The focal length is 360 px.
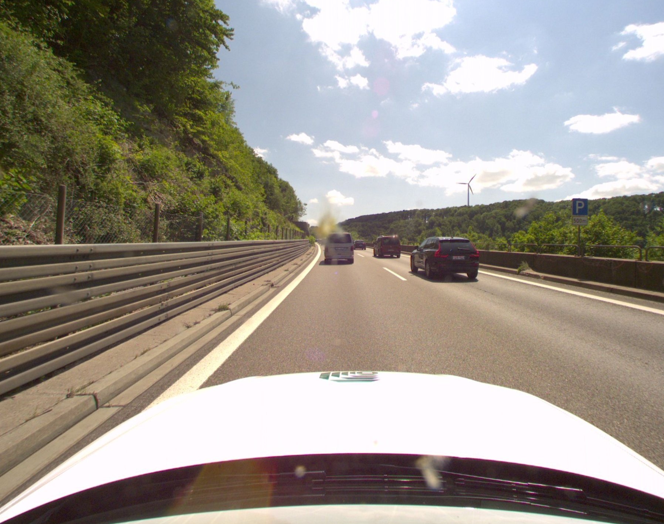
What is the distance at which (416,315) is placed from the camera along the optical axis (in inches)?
280

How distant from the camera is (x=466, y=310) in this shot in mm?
7550

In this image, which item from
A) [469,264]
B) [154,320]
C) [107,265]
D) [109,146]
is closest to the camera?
[107,265]

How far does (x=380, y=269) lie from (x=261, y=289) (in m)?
8.78

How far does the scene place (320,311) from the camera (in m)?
7.74

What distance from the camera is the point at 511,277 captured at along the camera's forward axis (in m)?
13.4

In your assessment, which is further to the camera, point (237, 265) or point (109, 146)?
point (237, 265)

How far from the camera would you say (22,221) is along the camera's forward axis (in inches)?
266

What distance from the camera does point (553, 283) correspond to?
11.6 metres

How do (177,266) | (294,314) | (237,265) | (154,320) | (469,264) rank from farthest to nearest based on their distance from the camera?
1. (469,264)
2. (237,265)
3. (294,314)
4. (177,266)
5. (154,320)

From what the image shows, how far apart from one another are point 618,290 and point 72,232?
43.6ft

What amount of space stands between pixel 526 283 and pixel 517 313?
545cm

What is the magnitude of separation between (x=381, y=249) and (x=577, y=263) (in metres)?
17.5

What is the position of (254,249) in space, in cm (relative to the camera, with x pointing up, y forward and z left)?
(45, 1283, 274)

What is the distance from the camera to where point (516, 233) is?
26678 millimetres

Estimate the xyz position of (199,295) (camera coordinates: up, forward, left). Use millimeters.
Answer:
(-707, 7886, 2823)

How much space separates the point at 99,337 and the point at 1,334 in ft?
4.33

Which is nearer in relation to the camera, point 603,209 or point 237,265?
point 237,265

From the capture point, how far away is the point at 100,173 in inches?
307

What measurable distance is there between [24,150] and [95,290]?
4.90 m

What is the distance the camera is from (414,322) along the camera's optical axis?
6678 mm

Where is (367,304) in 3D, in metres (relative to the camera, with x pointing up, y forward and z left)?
(-0.97, 8.39, -0.83)

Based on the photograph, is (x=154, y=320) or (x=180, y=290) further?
(x=180, y=290)
